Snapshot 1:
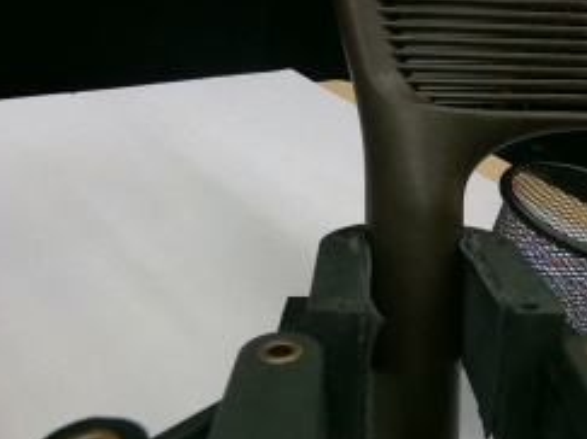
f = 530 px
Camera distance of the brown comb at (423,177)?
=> 7.7 cm.
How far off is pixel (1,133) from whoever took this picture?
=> 41.0 cm.
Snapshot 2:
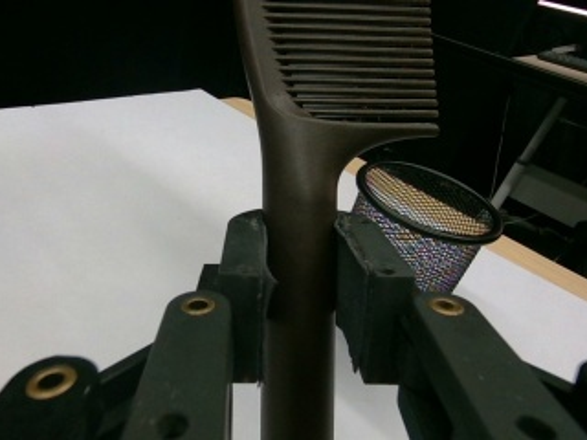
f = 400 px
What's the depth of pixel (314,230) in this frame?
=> 7.9 cm.
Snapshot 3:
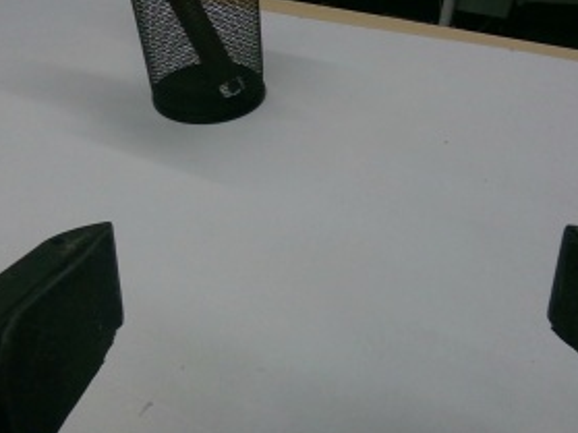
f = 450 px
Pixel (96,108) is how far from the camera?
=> 32.1 cm.
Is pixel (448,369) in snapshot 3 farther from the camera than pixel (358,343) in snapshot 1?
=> Yes.
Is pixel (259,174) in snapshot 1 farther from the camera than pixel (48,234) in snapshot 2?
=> Yes.
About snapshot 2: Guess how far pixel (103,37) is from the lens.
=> 108.7 cm.
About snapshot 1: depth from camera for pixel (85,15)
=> 106.4 cm.
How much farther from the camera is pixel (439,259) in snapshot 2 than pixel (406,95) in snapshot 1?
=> 14.9 cm.
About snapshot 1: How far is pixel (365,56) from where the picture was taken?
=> 7.9 cm.
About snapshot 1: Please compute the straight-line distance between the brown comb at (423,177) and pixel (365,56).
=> 2.0 cm.
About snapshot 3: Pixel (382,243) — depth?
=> 22.3 cm.
